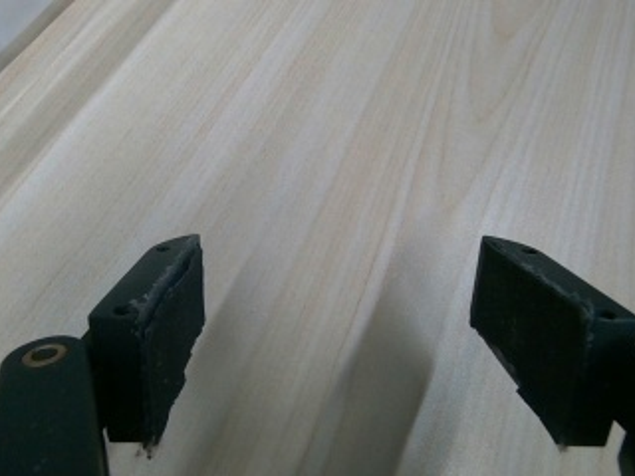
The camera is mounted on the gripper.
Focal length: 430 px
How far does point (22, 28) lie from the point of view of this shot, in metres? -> I'd estimate 0.144 metres.
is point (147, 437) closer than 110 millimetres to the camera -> Yes.
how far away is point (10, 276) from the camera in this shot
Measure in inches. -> It's about 4.5 inches away.
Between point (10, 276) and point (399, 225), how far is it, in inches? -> Roughly 4.5 inches.
